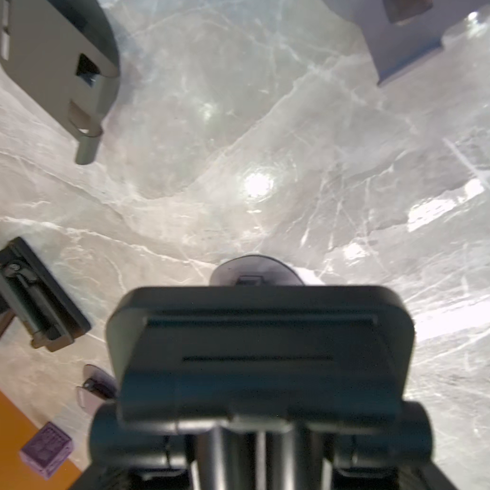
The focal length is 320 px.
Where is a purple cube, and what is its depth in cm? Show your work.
Position in the image: (46, 451)
Edges: (32, 437), (62, 462)
Apparent span = √((62 − 32)² + (462 − 437)²) = 39 px
Actual span ≈ 6.7 cm
Depth = focal length × actual span ÷ apparent span = 320 × 6.7 ÷ 39 = 55.0 cm
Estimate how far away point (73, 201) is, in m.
0.27
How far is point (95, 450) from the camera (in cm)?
6.6
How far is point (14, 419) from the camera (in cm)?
68.3
